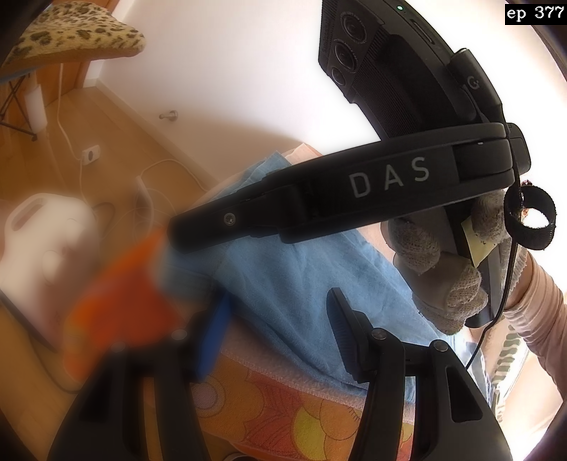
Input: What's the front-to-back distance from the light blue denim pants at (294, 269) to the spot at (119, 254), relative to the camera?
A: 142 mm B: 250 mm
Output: B
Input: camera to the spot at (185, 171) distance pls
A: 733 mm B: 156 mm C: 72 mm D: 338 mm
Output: A
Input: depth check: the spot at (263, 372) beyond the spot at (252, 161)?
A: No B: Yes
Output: A
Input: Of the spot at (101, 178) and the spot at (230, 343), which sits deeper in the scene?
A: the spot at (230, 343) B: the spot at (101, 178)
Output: B
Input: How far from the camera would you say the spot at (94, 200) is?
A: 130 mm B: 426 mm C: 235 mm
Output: B
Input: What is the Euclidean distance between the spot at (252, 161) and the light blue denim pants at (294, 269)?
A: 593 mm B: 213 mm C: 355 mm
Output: A
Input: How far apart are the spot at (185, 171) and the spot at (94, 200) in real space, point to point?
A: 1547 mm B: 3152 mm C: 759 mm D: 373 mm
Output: D
